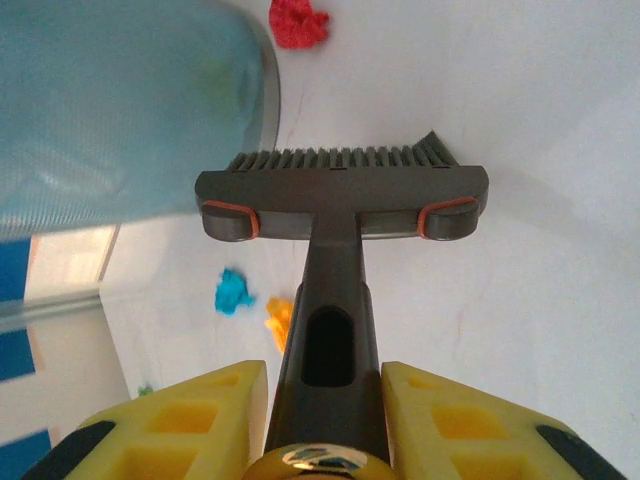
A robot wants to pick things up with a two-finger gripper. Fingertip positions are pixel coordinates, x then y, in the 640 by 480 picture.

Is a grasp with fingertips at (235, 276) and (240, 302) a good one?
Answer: No

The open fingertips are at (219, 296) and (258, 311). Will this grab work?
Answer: Yes

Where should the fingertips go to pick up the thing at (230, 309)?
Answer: [[231, 257], [244, 321]]

